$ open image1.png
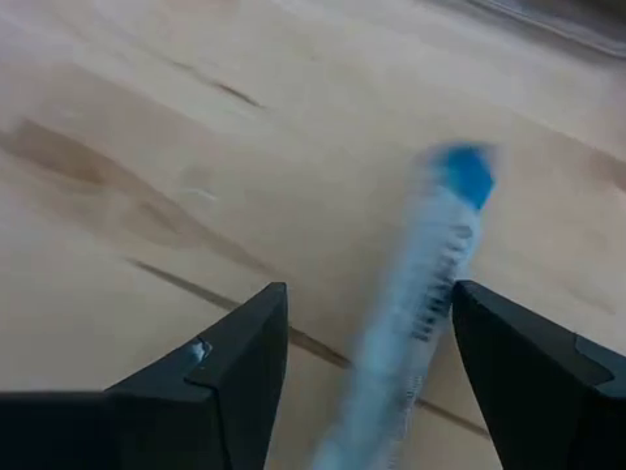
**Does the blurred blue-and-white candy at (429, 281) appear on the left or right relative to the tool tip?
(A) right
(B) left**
(A)

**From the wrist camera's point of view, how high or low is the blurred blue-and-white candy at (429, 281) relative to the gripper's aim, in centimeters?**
Up by 0.5 cm.

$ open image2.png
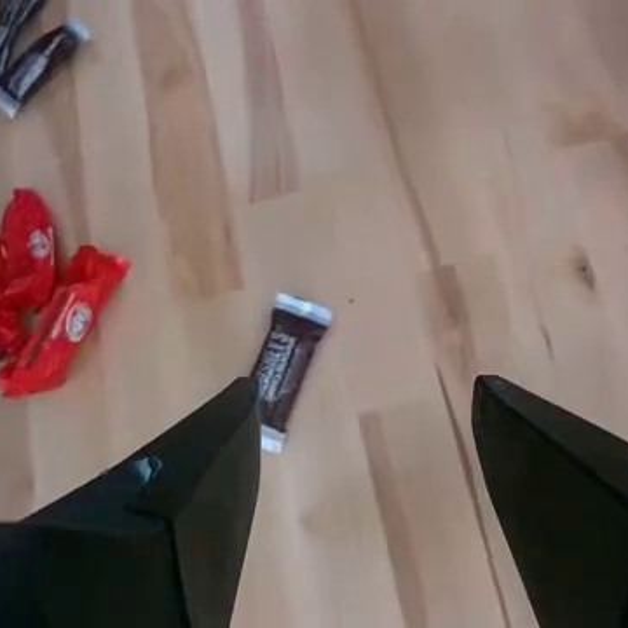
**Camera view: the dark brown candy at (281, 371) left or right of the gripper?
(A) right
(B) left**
(B)

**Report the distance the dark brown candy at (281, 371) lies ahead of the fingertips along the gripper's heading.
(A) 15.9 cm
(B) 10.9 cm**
(A)

